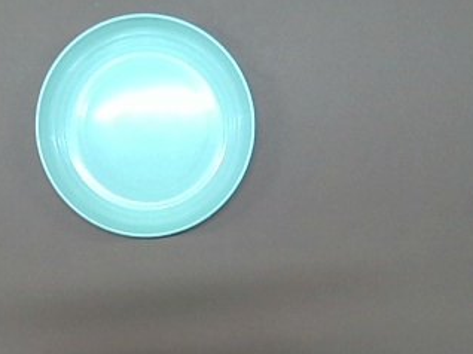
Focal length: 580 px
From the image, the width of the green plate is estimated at 19.7 centimeters.
